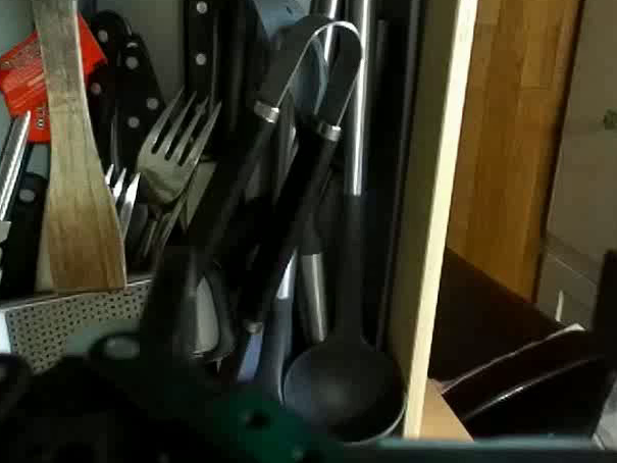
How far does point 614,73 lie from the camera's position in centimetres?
131.2

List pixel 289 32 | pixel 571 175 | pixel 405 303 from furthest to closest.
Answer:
pixel 571 175, pixel 405 303, pixel 289 32

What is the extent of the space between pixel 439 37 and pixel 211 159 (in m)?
0.172

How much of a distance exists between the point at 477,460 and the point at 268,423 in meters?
0.027

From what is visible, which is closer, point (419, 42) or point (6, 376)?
point (6, 376)

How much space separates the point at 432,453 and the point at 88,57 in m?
0.436

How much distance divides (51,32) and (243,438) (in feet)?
1.418

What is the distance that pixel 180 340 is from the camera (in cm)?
12.9

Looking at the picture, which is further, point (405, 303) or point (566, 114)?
point (566, 114)

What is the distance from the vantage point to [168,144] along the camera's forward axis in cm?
50.2

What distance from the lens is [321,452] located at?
0.088m

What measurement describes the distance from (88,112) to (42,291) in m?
0.128

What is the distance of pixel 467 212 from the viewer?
4.918 feet

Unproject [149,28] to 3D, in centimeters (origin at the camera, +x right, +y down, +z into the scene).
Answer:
(-11.1, -14.2, 51.0)

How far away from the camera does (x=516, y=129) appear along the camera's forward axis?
4.839 ft

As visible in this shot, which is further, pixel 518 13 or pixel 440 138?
pixel 518 13

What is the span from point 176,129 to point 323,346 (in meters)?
0.184

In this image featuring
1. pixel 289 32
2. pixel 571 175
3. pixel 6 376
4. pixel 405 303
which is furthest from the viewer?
pixel 571 175

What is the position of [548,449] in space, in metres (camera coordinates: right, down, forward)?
(0.031, 0.028, 0.101)

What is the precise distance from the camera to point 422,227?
510 millimetres

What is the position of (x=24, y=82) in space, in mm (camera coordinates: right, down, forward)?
(-187, -99, 477)

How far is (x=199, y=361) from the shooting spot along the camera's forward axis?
19.30 inches

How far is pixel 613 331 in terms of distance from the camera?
15.9cm
